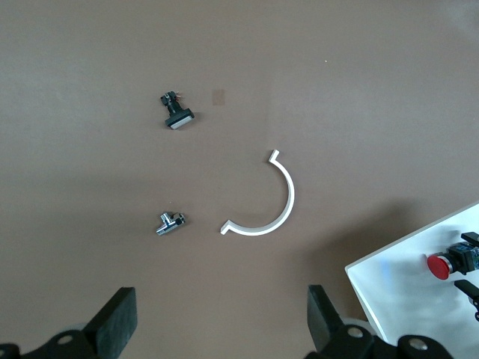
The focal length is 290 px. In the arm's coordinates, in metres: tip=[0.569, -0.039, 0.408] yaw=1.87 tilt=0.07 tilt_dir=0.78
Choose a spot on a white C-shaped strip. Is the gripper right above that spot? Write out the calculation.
White C-shaped strip: pixel (230, 226)
Spot straight below the gripper: (229, 183)
Gap right in the picture ≈ -0.001 m
Gap up in the picture ≈ -0.084 m
Picture right, in the arm's axes = (cos(yaw), sin(yaw)) = (cos(1.87), sin(1.87)) = (-0.295, 0.956)
Picture up, in the arm's axes = (-sin(yaw), cos(yaw)) = (-0.956, -0.295)
Move = gap right * picture right + gap up * picture up = -0.001 * (-0.295, 0.956) + (-0.084) * (-0.956, -0.295) = (0.081, 0.024) m
New position = tip + move = (0.569, -0.039) + (0.081, 0.024) = (0.650, -0.015) m
Distance to move = sqrt(0.081^2 + 0.024^2) = 0.084 m
Lined up (within 0.02 m)? 0.084 >= 0.02, so no
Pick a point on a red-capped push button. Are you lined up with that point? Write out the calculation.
Red-capped push button: pixel (439, 267)
Spot straight below the gripper: (229, 183)
Gap right in the picture ≈ 0.321 m
Gap up in the picture ≈ -0.114 m
Picture right, in the arm's axes = (cos(yaw), sin(yaw)) = (cos(1.87), sin(1.87)) = (-0.295, 0.956)
Picture up, in the arm's axes = (-sin(yaw), cos(yaw)) = (-0.956, -0.295)
Move = gap right * picture right + gap up * picture up = 0.321 * (-0.295, 0.956) + (-0.114) * (-0.956, -0.295) = (0.014, 0.341) m
New position = tip + move = (0.569, -0.039) + (0.014, 0.341) = (0.583, 0.302) m
Distance to move = sqrt(0.014^2 + 0.341^2) = 0.341 m
Lined up (within 0.02 m)? 0.341 >= 0.02, so no
